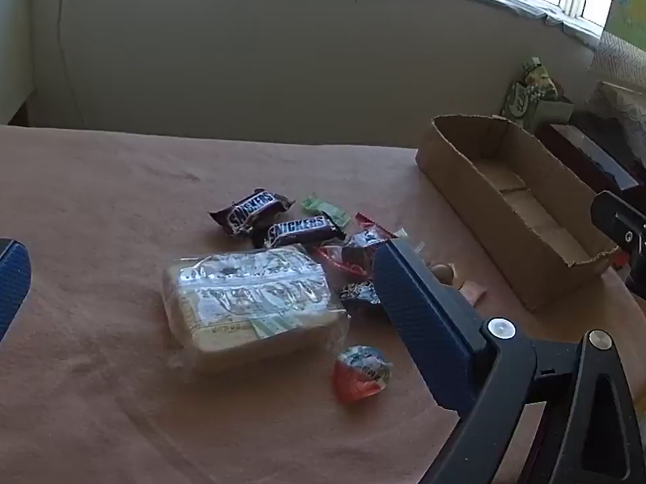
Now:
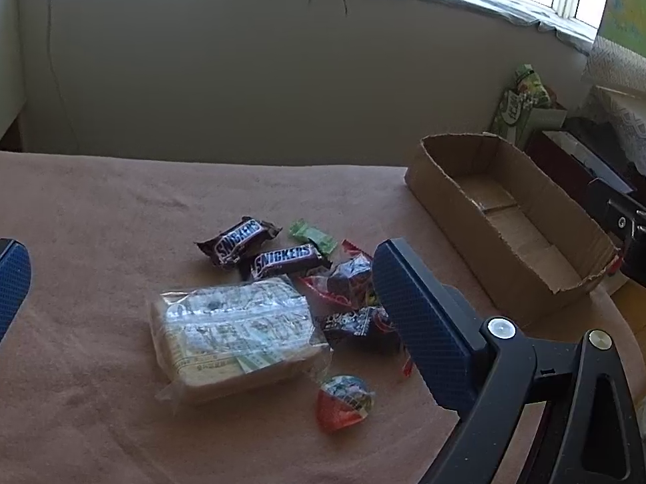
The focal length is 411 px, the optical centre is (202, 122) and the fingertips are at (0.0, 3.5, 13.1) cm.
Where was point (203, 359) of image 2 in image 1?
[218, 323]
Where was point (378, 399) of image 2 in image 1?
[395, 371]
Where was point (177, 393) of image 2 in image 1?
[190, 359]
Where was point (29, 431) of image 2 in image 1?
[31, 401]
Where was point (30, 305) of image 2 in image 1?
[36, 272]
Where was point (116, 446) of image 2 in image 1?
[123, 417]
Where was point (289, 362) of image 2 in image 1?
[306, 328]
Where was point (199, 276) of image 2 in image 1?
[212, 244]
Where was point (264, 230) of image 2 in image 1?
[277, 202]
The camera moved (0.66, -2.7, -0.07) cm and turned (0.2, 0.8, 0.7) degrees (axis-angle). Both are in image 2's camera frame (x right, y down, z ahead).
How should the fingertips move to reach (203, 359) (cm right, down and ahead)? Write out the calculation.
Match in image 1: (218, 323)
Lens distortion: too large to triangulate
Estimated depth ≈ 22.8 cm
Right of the camera ≈ 0.1 cm
Down from the camera ≈ 15.0 cm
Offset = (right, down, depth) - fingertips = (0.1, 15.0, 22.8) - (0.0, 3.5, 13.1) = (0.1, 11.5, 9.7) cm
Would the fingertips close on that exact spot? no
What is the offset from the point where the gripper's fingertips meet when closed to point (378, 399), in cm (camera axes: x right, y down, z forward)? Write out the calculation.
Match in image 1: (395, 371)
Lens distortion: too large to triangulate
Estimated depth ≈ 22.5 cm
Right of the camera ≈ 12.6 cm
Down from the camera ≈ 19.9 cm
Offset = (right, down, depth) - fingertips = (12.6, 19.9, 22.5) - (0.0, 3.5, 13.1) = (12.6, 16.4, 9.4) cm
Would the fingertips close on that exact spot? no
